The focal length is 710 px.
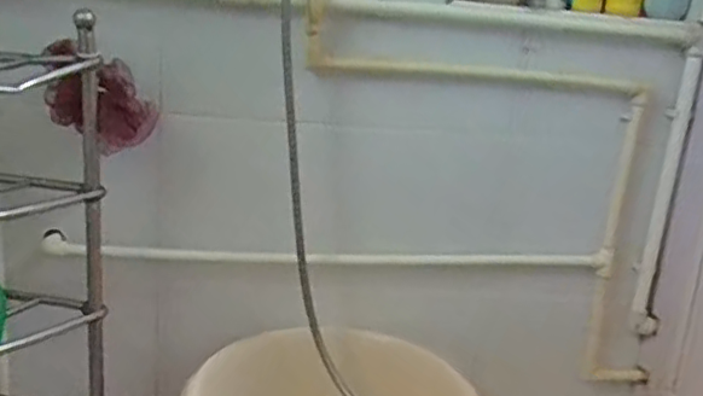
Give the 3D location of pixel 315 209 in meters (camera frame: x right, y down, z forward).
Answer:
(-0.065, 0.021, 1.292)

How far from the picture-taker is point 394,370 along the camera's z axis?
1187 millimetres

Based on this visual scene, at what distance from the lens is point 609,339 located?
1.34m

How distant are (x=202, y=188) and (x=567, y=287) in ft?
2.20

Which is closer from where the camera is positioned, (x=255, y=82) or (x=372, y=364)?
(x=255, y=82)

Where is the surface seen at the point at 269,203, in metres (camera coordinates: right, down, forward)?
(-0.128, 0.009, 1.116)

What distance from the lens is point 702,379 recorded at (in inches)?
47.88

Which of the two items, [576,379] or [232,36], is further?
[576,379]

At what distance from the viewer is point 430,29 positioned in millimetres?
1173

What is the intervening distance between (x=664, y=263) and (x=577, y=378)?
1.013 feet

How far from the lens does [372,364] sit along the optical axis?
3.926 ft

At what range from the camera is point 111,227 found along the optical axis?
3.932ft

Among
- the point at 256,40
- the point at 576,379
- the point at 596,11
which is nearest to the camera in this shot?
the point at 256,40

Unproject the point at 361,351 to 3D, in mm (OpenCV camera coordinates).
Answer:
(17, 260, 1196)

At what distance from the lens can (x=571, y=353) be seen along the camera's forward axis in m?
1.35

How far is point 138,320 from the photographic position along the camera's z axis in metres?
1.24

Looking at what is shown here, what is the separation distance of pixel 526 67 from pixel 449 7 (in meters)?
0.17

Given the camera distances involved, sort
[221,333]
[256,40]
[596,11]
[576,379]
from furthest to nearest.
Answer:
[576,379], [221,333], [596,11], [256,40]

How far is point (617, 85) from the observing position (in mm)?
1163

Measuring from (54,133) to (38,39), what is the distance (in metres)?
0.15

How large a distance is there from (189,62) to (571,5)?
0.61 metres

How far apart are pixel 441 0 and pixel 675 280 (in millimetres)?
620

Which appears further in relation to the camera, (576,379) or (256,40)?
(576,379)
